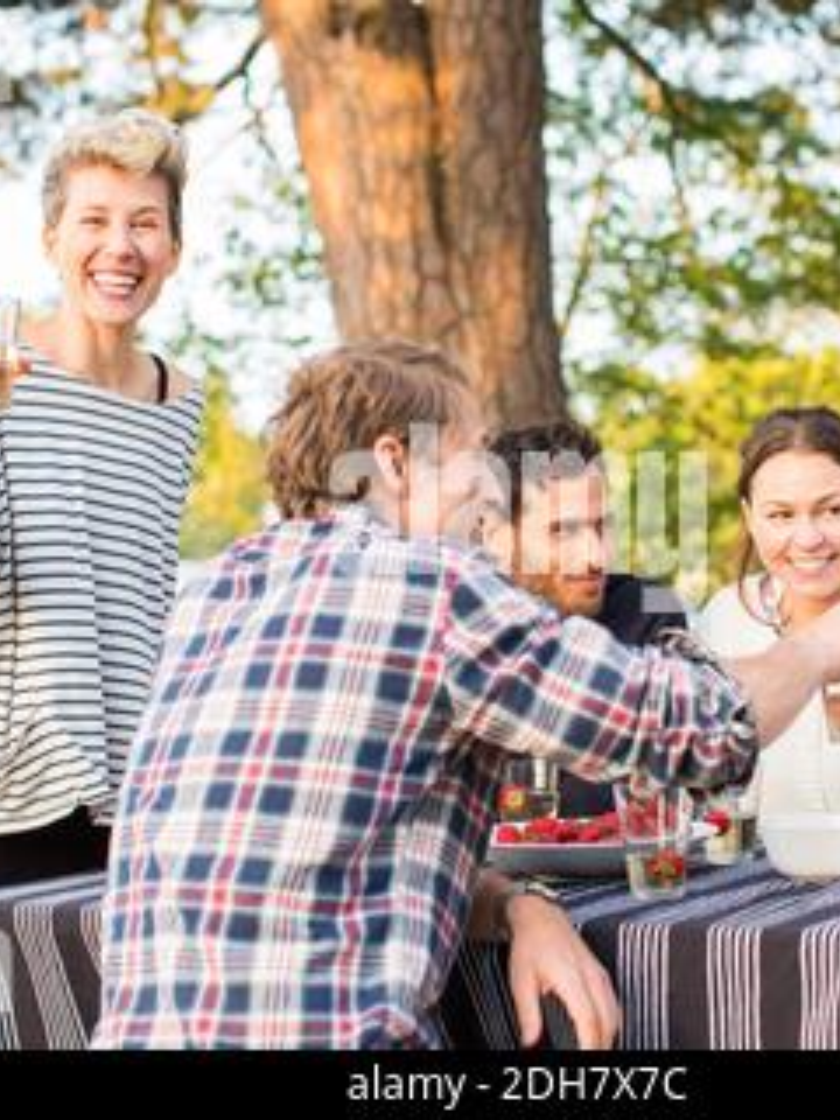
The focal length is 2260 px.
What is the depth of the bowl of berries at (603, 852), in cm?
246.9
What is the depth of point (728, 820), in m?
2.578
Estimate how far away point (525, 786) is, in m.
2.713
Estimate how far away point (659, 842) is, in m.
2.328
